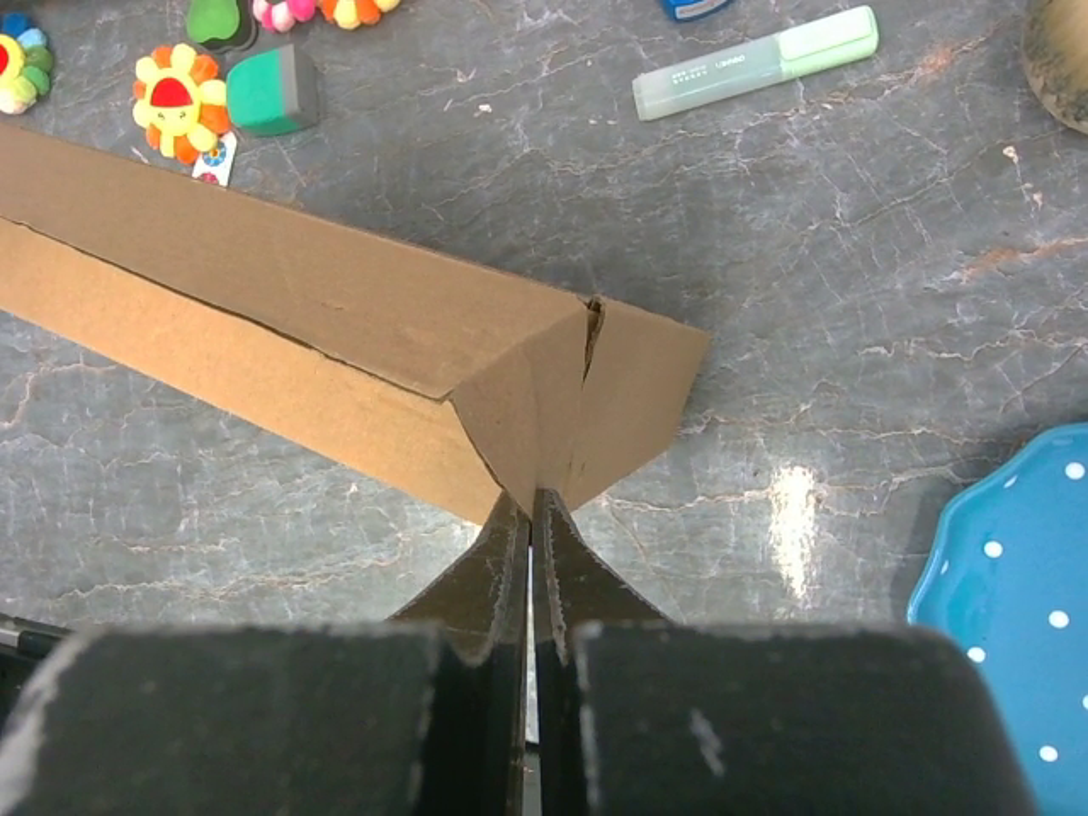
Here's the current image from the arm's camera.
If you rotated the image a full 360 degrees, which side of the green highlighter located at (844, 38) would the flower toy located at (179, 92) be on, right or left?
left

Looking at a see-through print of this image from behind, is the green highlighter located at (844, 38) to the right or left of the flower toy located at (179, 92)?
left

